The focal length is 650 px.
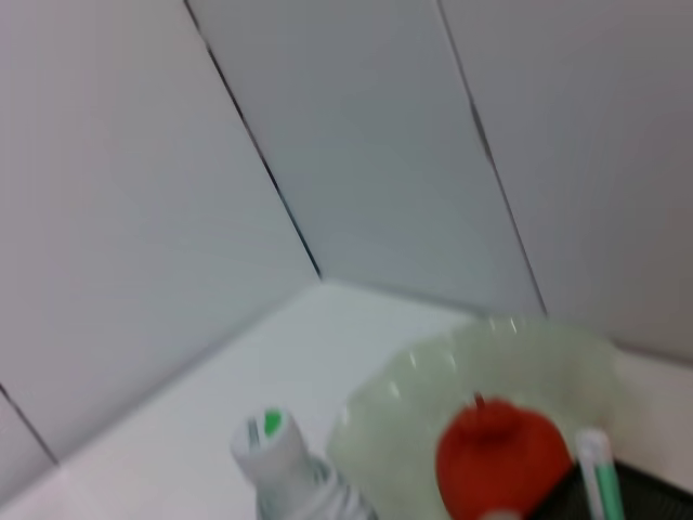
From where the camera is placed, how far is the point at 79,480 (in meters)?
0.707

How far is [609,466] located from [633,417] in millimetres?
203

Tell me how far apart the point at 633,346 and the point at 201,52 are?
591 millimetres

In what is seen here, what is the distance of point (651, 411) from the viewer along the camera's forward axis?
1.521ft

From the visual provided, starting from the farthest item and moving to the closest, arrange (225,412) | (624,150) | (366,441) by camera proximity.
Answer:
(225,412), (366,441), (624,150)

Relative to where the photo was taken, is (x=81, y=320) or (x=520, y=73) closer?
(x=520, y=73)

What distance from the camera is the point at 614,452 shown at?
0.444 metres

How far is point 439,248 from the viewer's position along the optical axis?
0.678m

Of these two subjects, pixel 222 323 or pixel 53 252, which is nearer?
pixel 53 252

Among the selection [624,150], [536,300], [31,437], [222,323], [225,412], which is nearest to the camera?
[624,150]

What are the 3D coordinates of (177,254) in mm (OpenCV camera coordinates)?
(-225, -9, 835)

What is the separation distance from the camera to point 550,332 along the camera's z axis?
19.58 inches

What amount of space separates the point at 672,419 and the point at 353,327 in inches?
14.43

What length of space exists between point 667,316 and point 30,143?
2.154 feet

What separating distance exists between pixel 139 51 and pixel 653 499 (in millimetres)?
708

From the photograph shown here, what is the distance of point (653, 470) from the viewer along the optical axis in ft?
1.381

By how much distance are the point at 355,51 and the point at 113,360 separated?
483 mm

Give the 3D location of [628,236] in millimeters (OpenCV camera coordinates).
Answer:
(200, -18, 482)

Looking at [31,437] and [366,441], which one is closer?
[366,441]

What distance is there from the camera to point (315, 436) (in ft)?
1.966

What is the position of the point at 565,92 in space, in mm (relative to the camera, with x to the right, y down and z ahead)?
(146, -116, 454)

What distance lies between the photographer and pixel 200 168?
83.2cm

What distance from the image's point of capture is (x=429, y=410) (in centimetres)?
53.5
